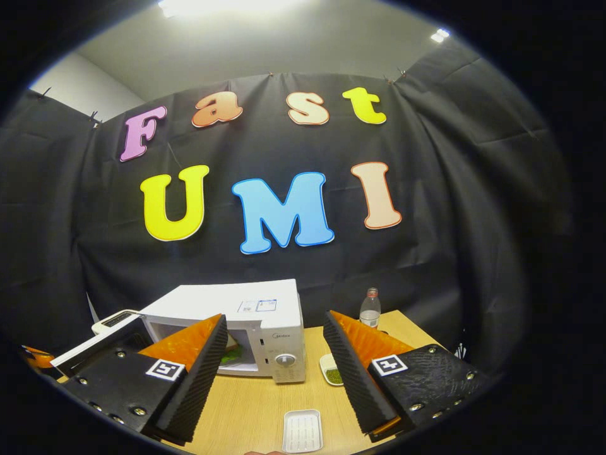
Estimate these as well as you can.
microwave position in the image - column 244, row 306
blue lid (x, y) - No blue lid in this image
